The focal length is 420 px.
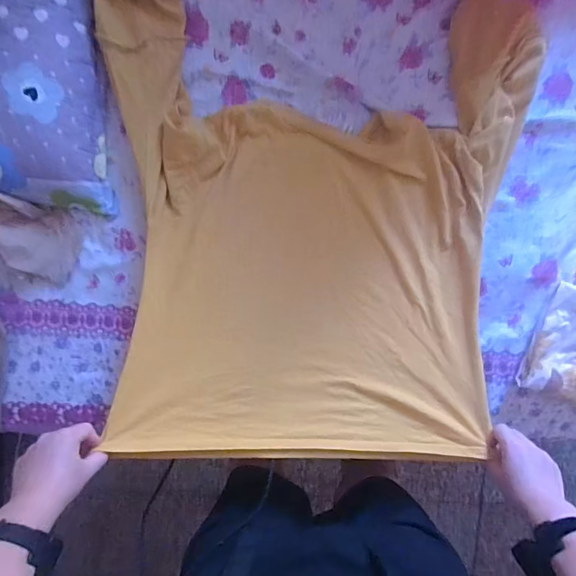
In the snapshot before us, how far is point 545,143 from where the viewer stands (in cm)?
71.6

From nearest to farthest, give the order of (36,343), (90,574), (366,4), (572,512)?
(572,512) < (90,574) < (366,4) < (36,343)

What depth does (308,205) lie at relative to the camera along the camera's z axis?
723mm

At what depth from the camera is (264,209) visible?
0.73 meters

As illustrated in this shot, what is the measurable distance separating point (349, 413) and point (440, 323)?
20.9cm

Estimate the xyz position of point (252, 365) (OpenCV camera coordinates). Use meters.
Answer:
(-0.056, 0.128, 0.687)

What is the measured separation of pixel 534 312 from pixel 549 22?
475 mm

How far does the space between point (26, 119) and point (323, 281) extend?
50.1 centimetres

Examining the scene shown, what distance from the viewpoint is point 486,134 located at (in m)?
0.68

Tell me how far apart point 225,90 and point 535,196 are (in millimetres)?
554

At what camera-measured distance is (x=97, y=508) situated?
0.66 meters

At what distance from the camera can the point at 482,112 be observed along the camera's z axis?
680 millimetres

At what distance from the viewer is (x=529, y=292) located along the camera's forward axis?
0.73m

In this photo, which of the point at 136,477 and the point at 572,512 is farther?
the point at 136,477

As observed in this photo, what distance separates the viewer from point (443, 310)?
680 millimetres

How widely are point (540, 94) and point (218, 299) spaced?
24.99 inches

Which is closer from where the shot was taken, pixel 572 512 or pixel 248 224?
pixel 572 512

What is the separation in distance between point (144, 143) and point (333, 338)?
0.44m

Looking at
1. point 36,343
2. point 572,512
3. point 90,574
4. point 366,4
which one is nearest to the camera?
point 572,512

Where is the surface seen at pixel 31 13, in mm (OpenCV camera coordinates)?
(-363, -388, 652)

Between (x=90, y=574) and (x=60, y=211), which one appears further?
(x=60, y=211)

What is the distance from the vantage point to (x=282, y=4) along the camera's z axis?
2.310 ft

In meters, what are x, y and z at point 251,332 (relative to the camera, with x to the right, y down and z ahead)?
(-0.060, 0.076, 0.702)
